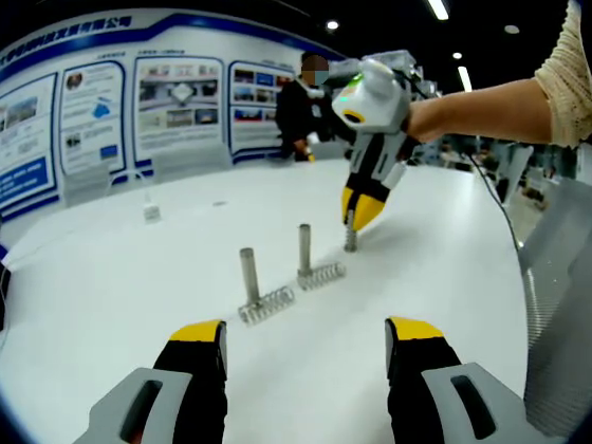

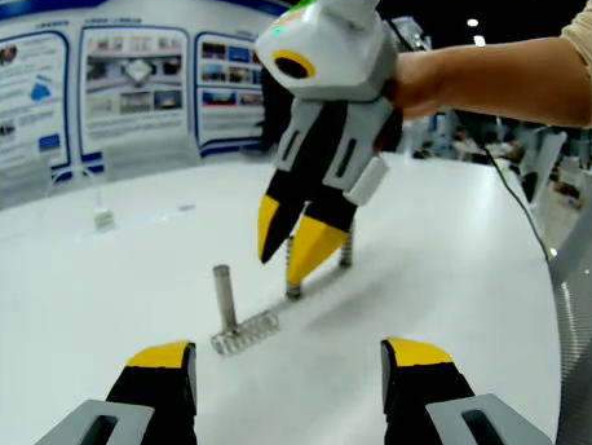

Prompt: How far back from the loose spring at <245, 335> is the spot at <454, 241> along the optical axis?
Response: Around 6.4 inches, I think.

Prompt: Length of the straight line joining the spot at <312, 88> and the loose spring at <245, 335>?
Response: They're about 7.2 inches apart.

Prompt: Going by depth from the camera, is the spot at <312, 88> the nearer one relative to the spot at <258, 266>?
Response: Yep

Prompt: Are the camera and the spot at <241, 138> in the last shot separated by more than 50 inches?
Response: Yep

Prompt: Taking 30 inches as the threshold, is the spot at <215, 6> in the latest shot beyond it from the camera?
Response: Yep

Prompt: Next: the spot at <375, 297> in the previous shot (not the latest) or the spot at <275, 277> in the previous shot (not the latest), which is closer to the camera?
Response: the spot at <375, 297> in the previous shot (not the latest)

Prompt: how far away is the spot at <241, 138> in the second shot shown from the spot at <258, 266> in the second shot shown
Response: approx 95.9 inches

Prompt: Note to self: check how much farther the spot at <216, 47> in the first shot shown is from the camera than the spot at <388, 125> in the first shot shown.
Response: 59.3 inches farther.

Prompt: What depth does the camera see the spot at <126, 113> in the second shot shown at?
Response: I'd estimate 66.1 inches.

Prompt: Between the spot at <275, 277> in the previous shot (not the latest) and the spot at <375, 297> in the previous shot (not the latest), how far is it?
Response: About 4.3 inches, straight-line.

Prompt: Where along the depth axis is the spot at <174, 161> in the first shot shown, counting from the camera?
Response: Roughly 38.1 inches.

